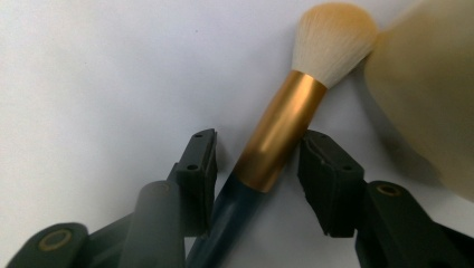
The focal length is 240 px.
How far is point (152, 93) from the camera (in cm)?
10.6
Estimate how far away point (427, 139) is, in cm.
8.5
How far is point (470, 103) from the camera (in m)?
0.058
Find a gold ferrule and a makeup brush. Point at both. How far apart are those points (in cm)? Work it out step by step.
Gold ferrule: at (282, 126), depth ≈ 8.8 cm
Makeup brush: at (337, 34), depth ≈ 7.9 cm
Difference in the image plane ≈ 3.4 cm
Depth difference = 8.8 − 7.9 = 0.9 cm
Straight-line distance = √(difference in the image plane² + depth difference²) = √(3.4² + 0.9²) = 3.5 cm
